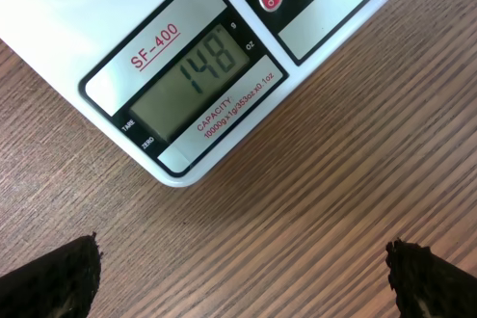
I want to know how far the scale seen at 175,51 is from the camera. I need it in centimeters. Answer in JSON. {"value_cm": 12.5}
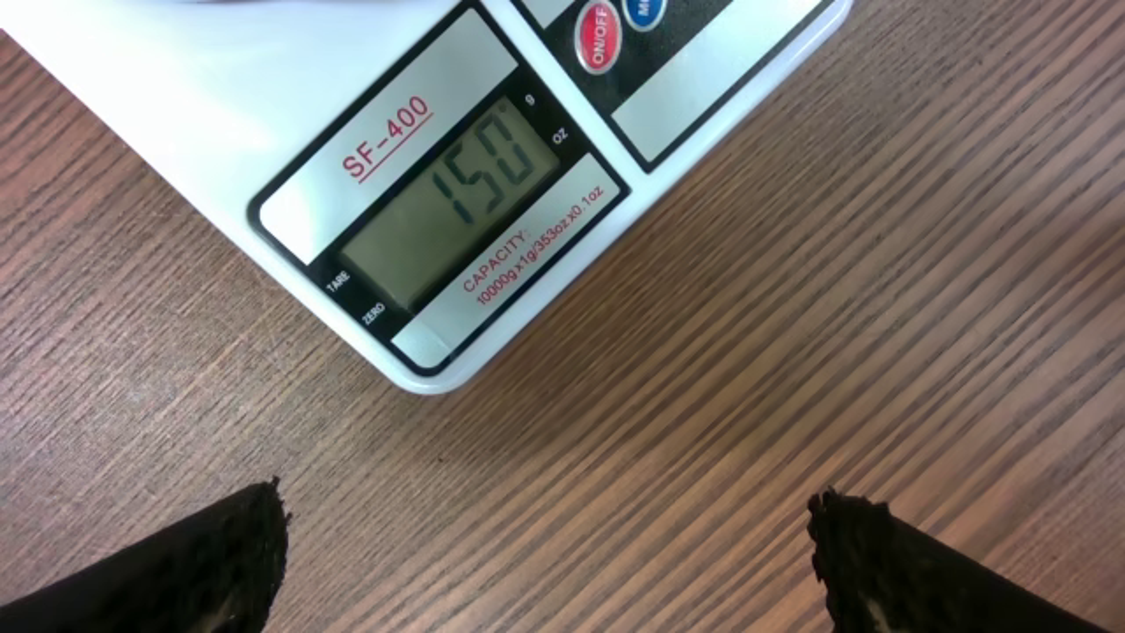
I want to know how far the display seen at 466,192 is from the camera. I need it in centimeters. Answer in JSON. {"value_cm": 13.0}
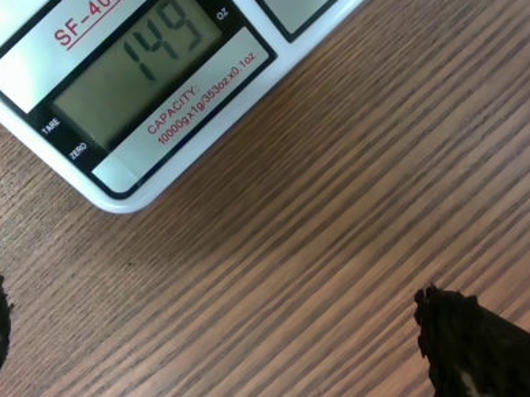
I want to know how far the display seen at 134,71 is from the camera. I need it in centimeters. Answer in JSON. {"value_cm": 13.0}
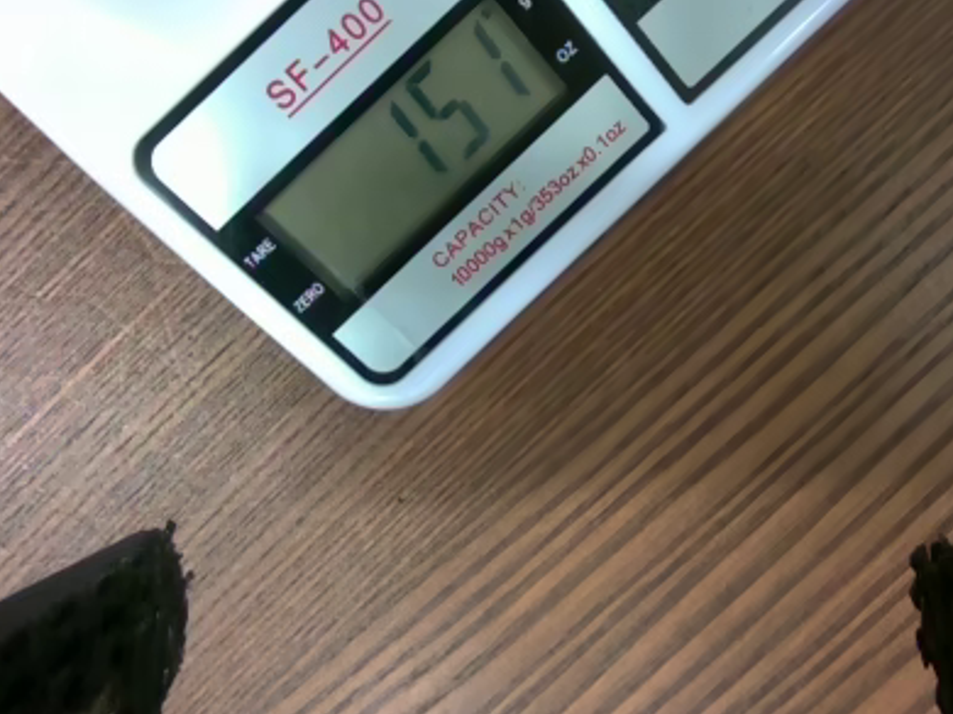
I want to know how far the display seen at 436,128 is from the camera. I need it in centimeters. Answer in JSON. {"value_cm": 13.0}
